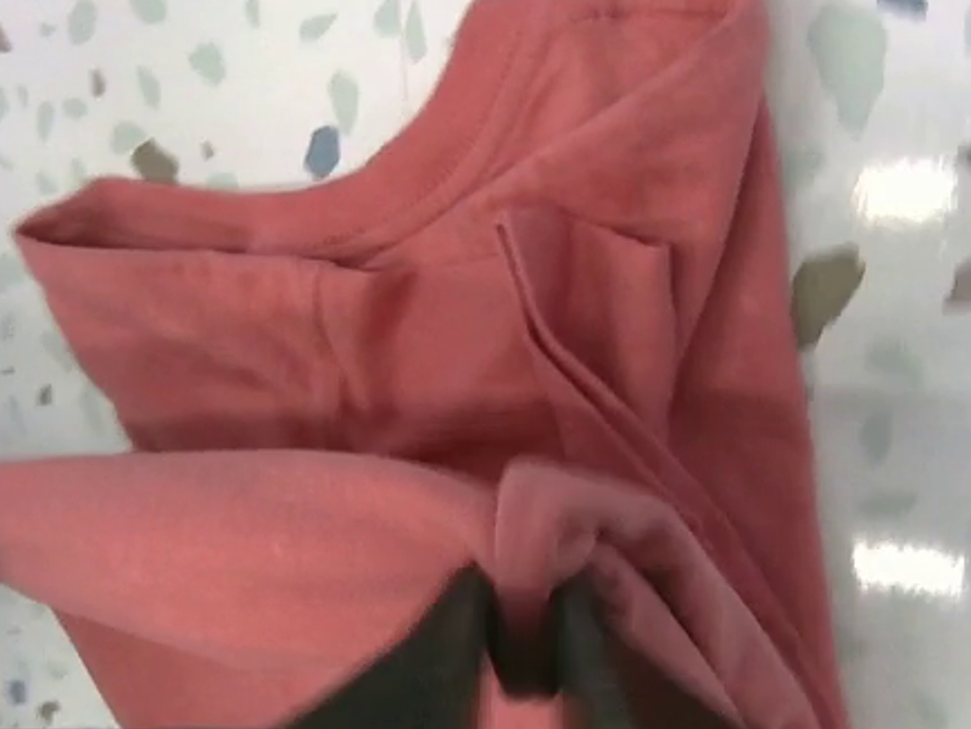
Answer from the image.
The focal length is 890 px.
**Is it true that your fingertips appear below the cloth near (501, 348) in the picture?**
yes

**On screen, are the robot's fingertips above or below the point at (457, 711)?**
above

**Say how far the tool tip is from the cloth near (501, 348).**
9.6 centimetres

